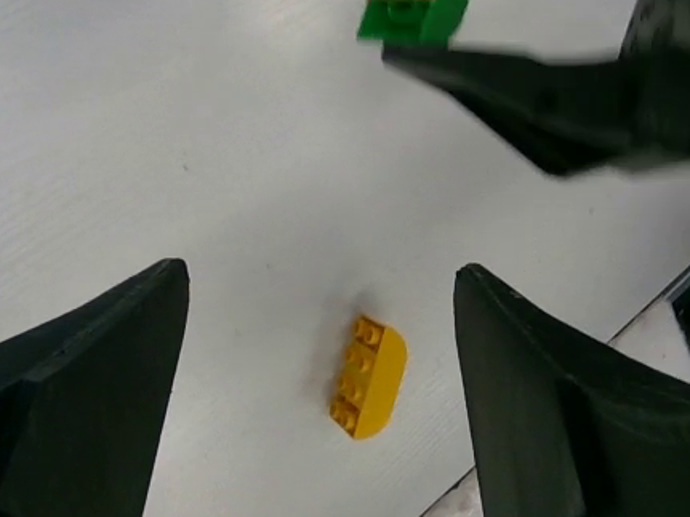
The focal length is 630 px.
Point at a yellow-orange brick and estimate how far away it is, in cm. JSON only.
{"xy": [367, 375], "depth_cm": 34.1}
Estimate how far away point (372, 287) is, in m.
0.366
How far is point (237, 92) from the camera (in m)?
0.325
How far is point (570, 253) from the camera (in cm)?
42.8
